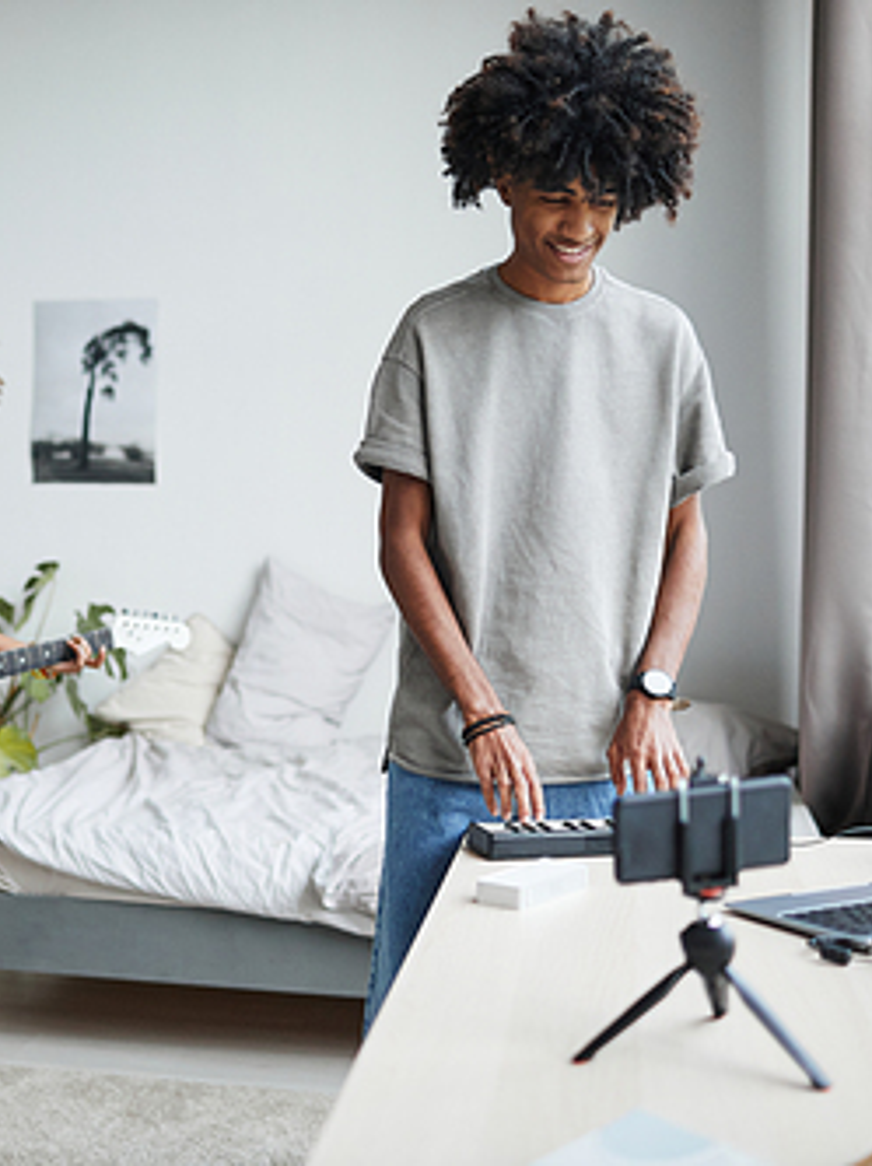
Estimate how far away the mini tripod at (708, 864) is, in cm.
96.3
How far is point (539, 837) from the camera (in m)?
1.41
